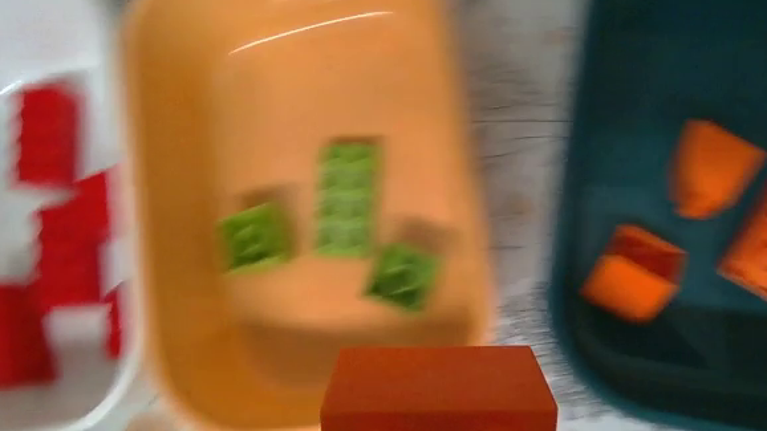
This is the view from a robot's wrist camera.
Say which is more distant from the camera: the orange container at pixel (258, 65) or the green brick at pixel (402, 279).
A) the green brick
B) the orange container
B)
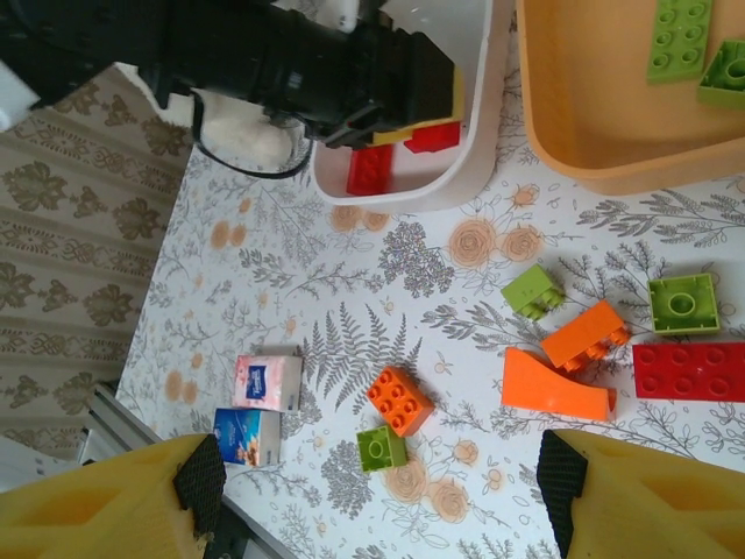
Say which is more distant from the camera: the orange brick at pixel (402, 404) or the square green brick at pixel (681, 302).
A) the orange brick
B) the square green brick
A)
